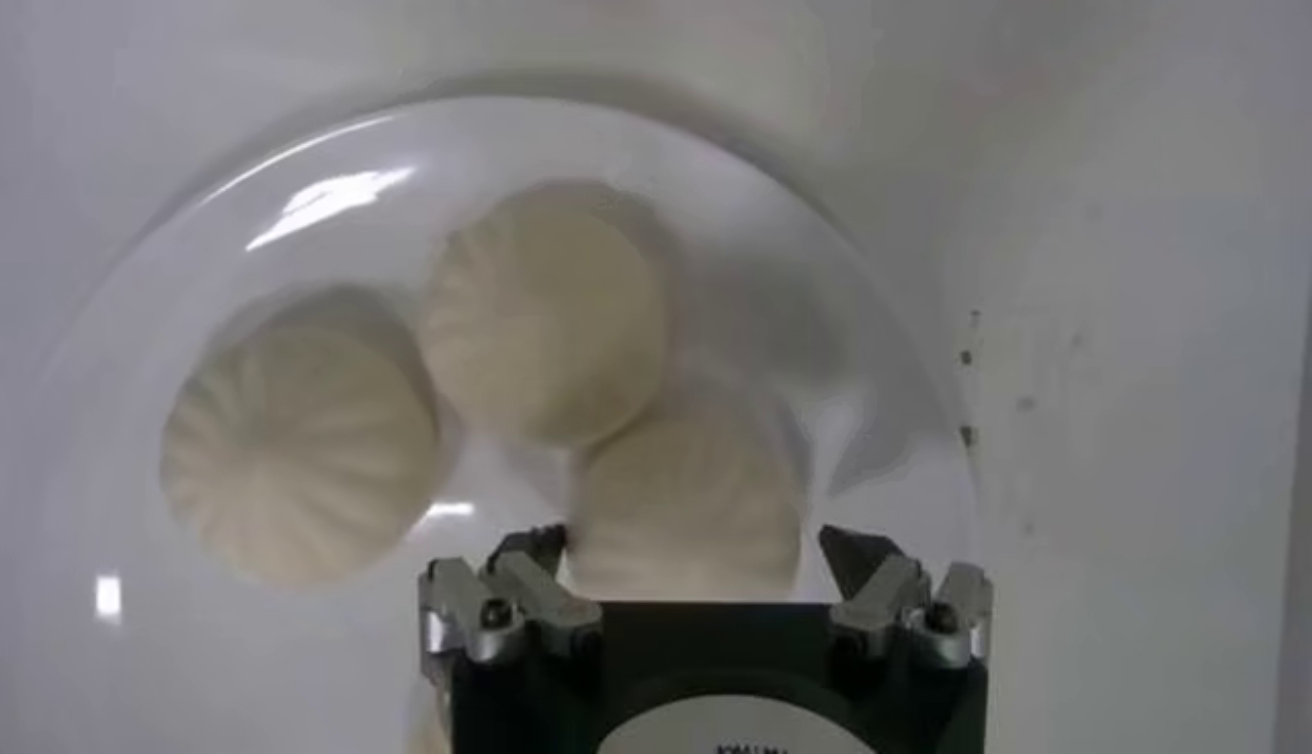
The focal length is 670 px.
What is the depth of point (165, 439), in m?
0.188
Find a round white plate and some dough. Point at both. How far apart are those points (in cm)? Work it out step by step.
Round white plate: pixel (167, 658), depth: about 22.1 cm
Dough: pixel (298, 449), depth: about 18.6 cm
Gap across the image: about 9.7 cm
Depth gap = 22.1 - 18.6 = 3.5 cm
Distance = sqrt(gap across the image^2 + depth gap^2) = sqrt(9.7^2 + 3.5^2) = 10.3 cm
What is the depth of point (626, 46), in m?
0.246
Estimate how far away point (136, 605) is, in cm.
21.8
